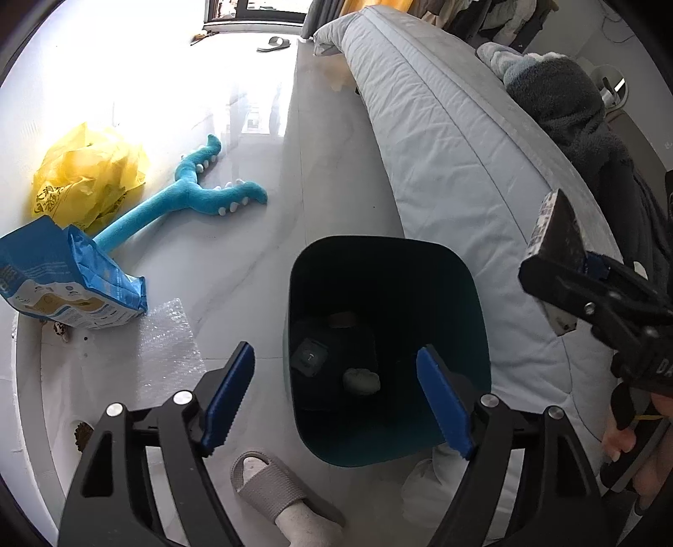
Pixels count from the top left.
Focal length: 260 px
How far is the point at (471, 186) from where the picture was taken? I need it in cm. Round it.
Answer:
27 cm
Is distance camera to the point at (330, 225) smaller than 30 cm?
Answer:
no
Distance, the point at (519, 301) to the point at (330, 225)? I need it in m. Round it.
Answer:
0.46 m
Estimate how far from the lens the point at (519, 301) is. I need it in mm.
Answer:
217 mm
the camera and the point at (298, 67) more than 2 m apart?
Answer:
no
